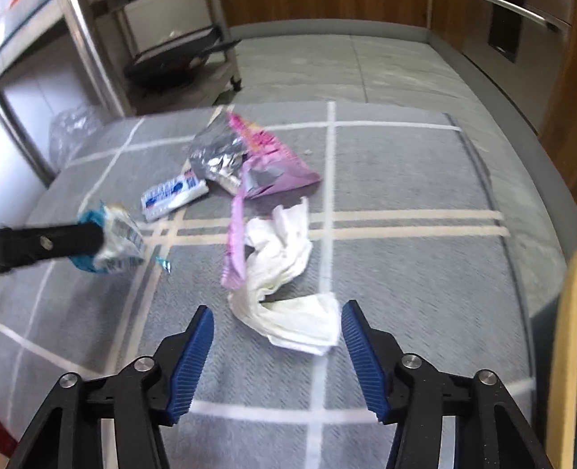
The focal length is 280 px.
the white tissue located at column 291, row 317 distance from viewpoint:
13.9cm
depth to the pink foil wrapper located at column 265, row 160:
17.8cm
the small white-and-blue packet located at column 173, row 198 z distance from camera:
20.7cm
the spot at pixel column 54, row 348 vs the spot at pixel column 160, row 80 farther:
The spot at pixel column 160, row 80
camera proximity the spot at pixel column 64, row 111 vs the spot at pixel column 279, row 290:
The spot at pixel column 279, row 290
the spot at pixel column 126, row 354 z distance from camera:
14.2cm
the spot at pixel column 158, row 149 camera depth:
26.7cm
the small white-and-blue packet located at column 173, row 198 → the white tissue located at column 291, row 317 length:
13.7cm
